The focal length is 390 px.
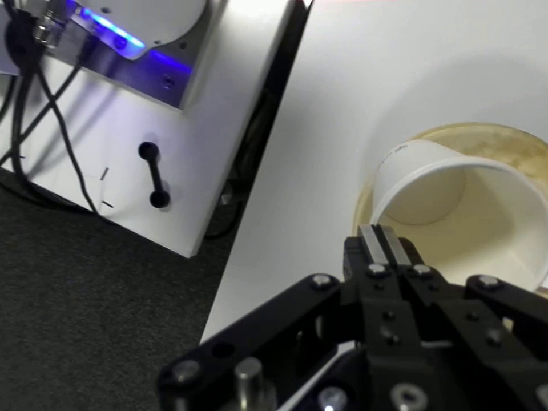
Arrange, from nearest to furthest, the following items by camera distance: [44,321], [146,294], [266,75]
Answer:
1. [266,75]
2. [146,294]
3. [44,321]

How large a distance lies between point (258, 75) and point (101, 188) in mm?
260

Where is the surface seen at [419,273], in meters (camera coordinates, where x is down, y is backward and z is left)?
(0.022, -0.124, -0.047)

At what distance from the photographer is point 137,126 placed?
1.727ft

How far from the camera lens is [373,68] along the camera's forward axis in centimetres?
46.7

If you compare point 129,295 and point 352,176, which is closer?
point 352,176

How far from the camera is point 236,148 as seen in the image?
511 millimetres

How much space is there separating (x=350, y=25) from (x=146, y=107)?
10.96 inches

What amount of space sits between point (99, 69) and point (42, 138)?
13.3 cm

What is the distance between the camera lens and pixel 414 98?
1.500 feet

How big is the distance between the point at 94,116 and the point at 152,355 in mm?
1201

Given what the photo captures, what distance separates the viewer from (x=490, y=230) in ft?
0.713

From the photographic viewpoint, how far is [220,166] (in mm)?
505

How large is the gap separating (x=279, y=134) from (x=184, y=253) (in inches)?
7.86

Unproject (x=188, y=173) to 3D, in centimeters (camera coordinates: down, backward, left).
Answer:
(-4.2, -51.5, 11.0)

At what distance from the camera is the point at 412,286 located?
118 millimetres

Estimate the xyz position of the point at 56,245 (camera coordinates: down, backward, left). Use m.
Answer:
(0.153, -1.545, 0.821)

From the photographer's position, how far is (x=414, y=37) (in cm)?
45.2

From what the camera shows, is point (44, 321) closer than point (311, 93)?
No

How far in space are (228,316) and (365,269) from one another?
0.441m

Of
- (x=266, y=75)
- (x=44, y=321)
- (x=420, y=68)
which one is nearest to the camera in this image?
(x=420, y=68)

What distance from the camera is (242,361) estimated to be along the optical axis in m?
0.088

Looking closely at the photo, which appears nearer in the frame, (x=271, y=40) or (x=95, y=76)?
(x=271, y=40)
